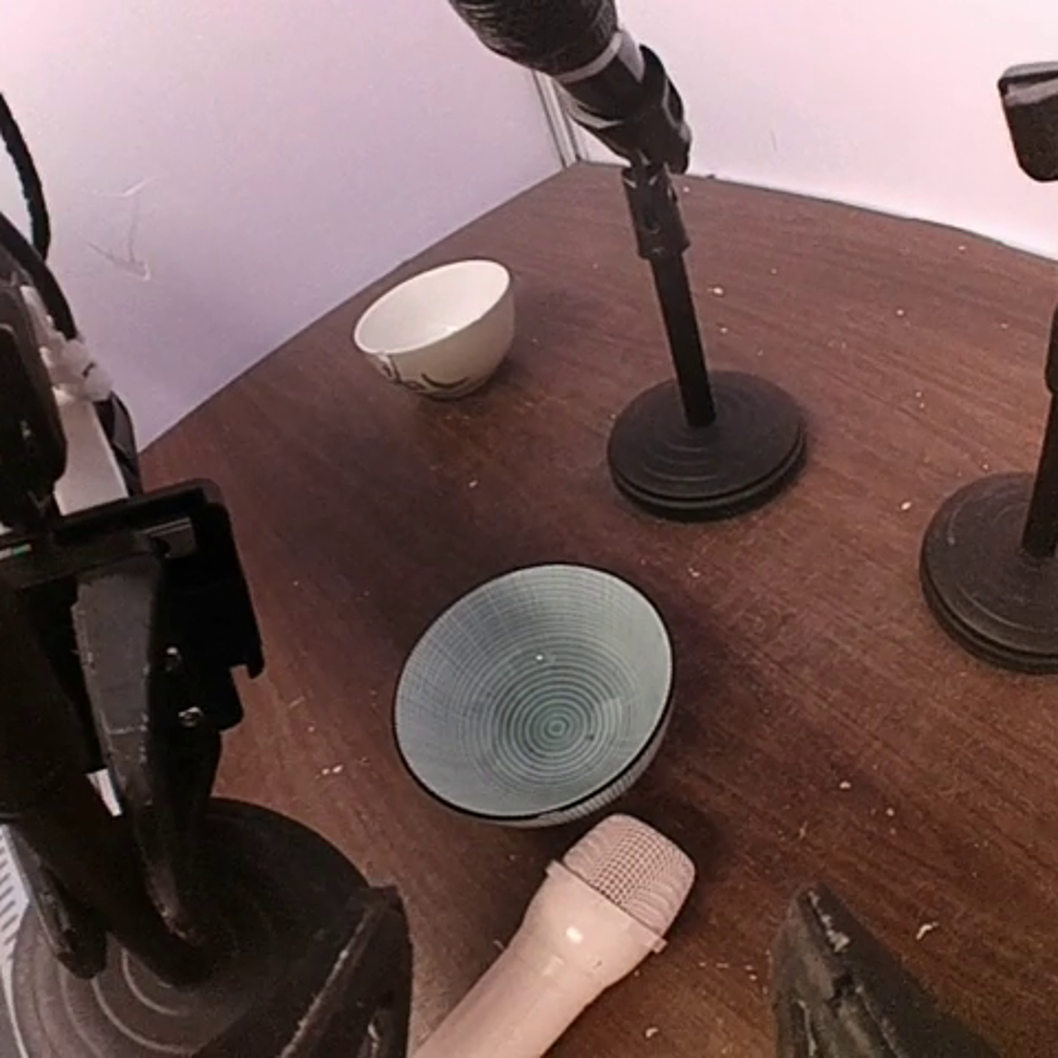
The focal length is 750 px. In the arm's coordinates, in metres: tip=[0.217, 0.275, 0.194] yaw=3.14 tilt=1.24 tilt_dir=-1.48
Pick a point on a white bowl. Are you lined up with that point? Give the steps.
White bowl: pixel (441, 362)
Going straight down, the gripper lands at: (727, 1047)
Error right in the picture ~ -0.126 m
Error up in the picture ~ 0.394 m
Picture right, in the arm's axes = (cos(yaw), sin(yaw)) = (cos(3.14), sin(3.14)) = (-1.000, 0.002)
Picture up, in the arm's axes = (-sin(yaw), cos(yaw)) = (-0.002, -1.000)
Move = error right * picture right + error up * picture up = -0.126 * (-1.000, 0.002) + 0.394 * (-0.002, -1.000) = (0.125, -0.394) m
New position = tip + move = (0.217, 0.275) + (0.125, -0.394) = (0.342, -0.119) m
Distance to move = sqrt(0.125**2 + (-0.394)**2) = 0.413 m
Lined up (within 0.02 m)? 0.413 >= 0.02, so no
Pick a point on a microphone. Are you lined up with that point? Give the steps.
Microphone: pixel (602, 909)
Going straight down, the gripper lands at: (727, 1047)
Error right in the picture ~ -0.032 m
Error up in the picture ~ 0.045 m
Picture right, in the arm's axes = (cos(yaw), sin(yaw)) = (cos(3.14), sin(3.14)) = (-1.000, 0.002)
Picture up, in the arm's axes = (-sin(yaw), cos(yaw)) = (-0.002, -1.000)
Move = error right * picture right + error up * picture up = -0.032 * (-1.000, 0.002) + 0.045 * (-0.002, -1.000) = (0.032, -0.045) m
New position = tip + move = (0.217, 0.275) + (0.032, -0.045) = (0.249, 0.230) m
Distance to move = sqrt(0.032**2 + (-0.045)**2) = 0.055 m
Lined up (within 0.02 m)? 0.055 >= 0.02, so no
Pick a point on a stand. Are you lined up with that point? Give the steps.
Stand: pixel (1030, 567)
Going straight down, the gripper lands at: (727, 1047)
Error right in the picture ~ 0.160 m
Error up in the picture ~ 0.164 m
Picture right, in the arm's axes = (cos(yaw), sin(yaw)) = (cos(3.14), sin(3.14)) = (-1.000, 0.002)
Picture up, in the arm's axes = (-sin(yaw), cos(yaw)) = (-0.002, -1.000)
Move = error right * picture right + error up * picture up = 0.160 * (-1.000, 0.002) + 0.164 * (-0.002, -1.000) = (-0.160, -0.164) m
New position = tip + move = (0.217, 0.275) + (-0.160, -0.164) = (0.057, 0.111) m
Distance to move = sqrt((-0.160)**2 + (-0.164)**2) = 0.229 m
Lined up (within 0.02 m)? 0.229 >= 0.02, so no
